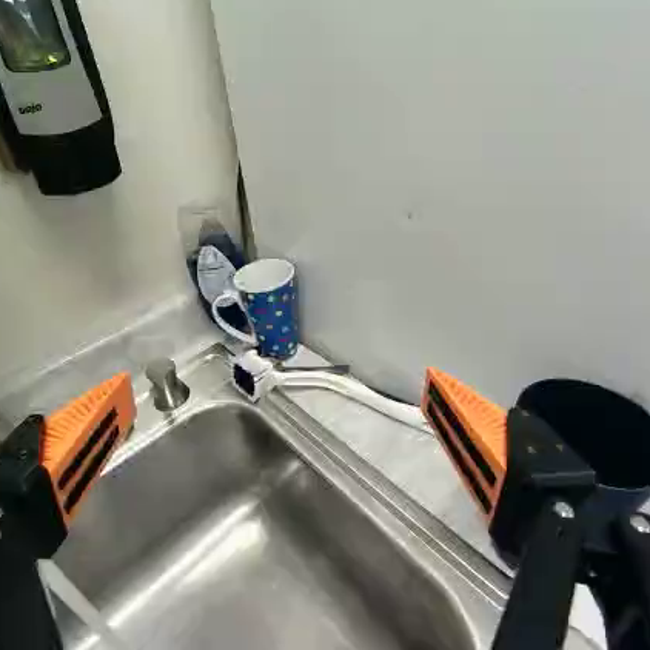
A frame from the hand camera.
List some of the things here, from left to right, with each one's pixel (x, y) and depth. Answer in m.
1. metal faucet: [168, 392], 0.522 m
2. blue plastic bottle: [213, 256], 0.541 m
3. white dish brush: [254, 376], 0.494 m
4. blue patterned mug: [267, 290], 0.491 m

